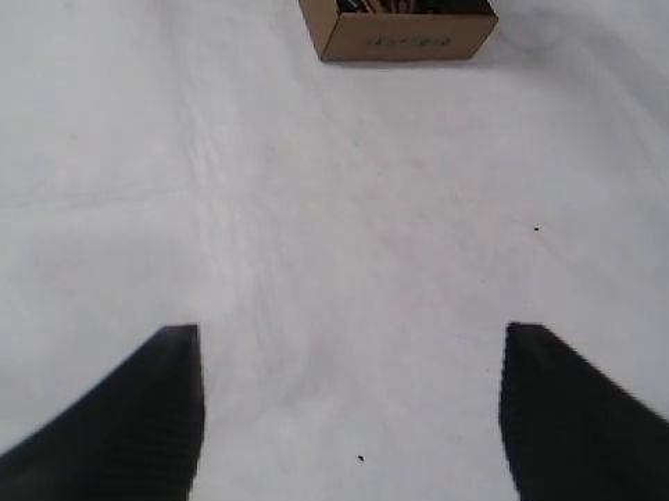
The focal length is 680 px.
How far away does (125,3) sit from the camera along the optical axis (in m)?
0.502

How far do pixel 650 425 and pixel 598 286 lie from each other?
0.470 meters

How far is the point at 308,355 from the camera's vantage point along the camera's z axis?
43.0 centimetres

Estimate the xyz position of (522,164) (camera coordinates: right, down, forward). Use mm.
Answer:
(155, -71, 559)

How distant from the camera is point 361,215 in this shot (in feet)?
1.601

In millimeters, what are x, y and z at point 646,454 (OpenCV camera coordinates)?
(34, 22, 78)

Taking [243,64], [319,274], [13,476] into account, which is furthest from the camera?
[243,64]

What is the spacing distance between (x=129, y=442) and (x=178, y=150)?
0.397 metres

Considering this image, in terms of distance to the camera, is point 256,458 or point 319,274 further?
point 319,274

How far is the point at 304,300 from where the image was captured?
0.445 m

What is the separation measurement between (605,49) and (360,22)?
294 millimetres

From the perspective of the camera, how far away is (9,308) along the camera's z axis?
1.277 feet

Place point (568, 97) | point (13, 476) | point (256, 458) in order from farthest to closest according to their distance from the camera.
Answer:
1. point (568, 97)
2. point (256, 458)
3. point (13, 476)

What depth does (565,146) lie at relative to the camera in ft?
1.917

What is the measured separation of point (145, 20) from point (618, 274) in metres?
0.410

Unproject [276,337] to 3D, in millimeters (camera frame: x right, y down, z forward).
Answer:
(-35, 53, 429)

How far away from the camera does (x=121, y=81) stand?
0.473 meters

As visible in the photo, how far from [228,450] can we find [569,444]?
0.325 m

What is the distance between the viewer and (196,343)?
116 mm

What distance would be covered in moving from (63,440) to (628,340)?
19.55 inches

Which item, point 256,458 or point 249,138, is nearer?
point 256,458

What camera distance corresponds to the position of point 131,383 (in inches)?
3.78
